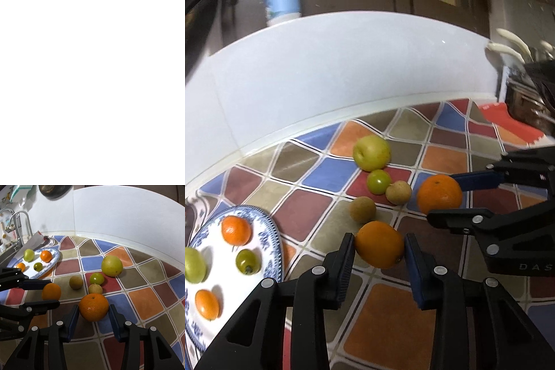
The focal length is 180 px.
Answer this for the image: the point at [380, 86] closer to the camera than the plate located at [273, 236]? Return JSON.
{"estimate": false}

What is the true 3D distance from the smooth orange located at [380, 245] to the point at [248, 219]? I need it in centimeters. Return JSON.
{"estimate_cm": 18.5}

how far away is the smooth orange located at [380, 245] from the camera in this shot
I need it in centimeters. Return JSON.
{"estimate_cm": 10.3}

